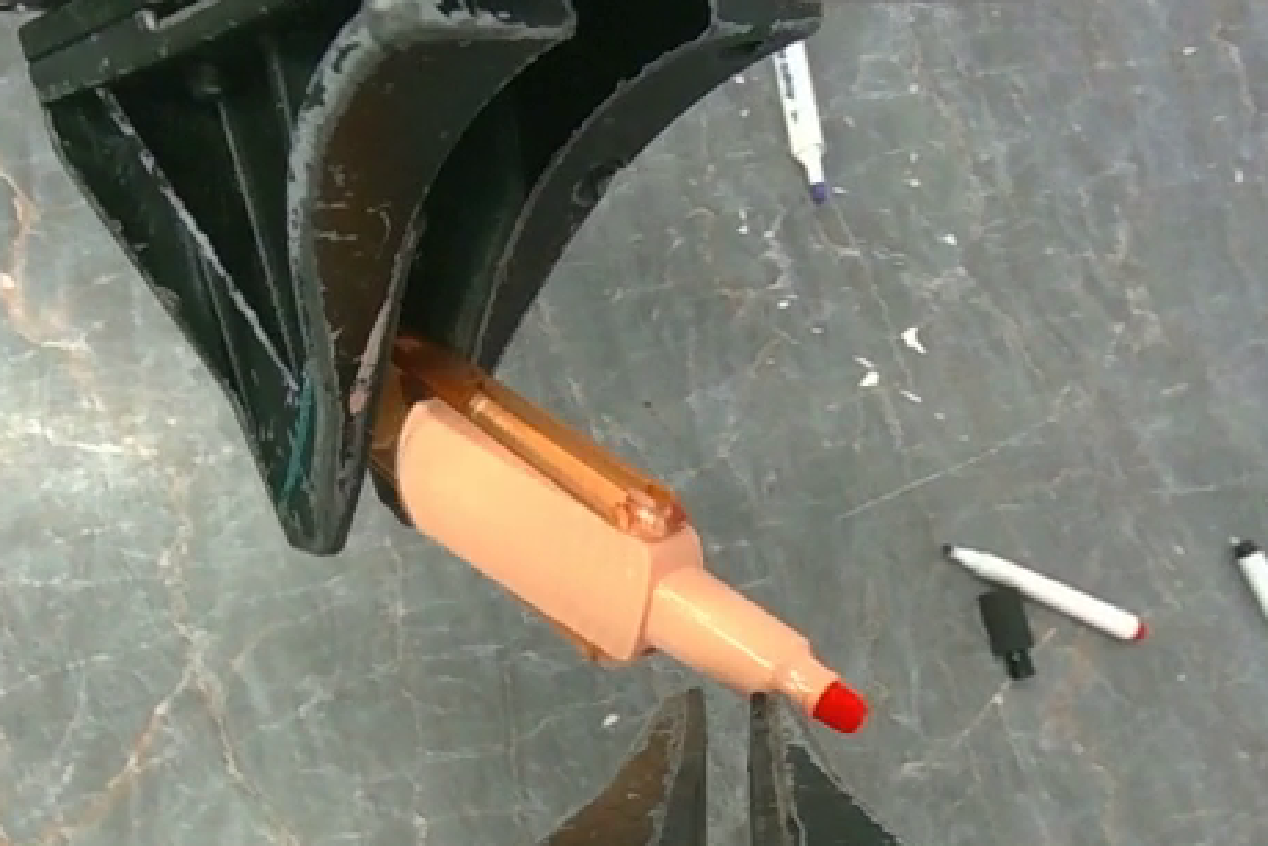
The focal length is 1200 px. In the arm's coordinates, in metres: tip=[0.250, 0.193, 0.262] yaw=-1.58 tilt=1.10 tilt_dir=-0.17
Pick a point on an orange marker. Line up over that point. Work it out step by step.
Orange marker: pixel (621, 585)
Spot straight below the gripper: (723, 717)
Offset right in the image ≈ -0.012 m
Offset up in the image ≈ 0.018 m
Image right, in the arm's axes = (cos(yaw), sin(yaw)) = (cos(-1.58), sin(-1.58)) = (-0.009, -1.000)
Image up, in the arm's axes = (-sin(yaw), cos(yaw)) = (1.000, -0.009)
Move = offset right × image right + offset up × image up = -0.012 × (-0.009, -1.000) + 0.018 × (1.000, -0.009) = (0.018, 0.012) m
Goal = tip + move = (0.250, 0.193) + (0.018, 0.012) = (0.268, 0.205) m
Distance to move = √(0.018² + 0.012²) = 0.022 m
Lined up already (within 0.02 m)? 0.022 ≥ 0.02, so no
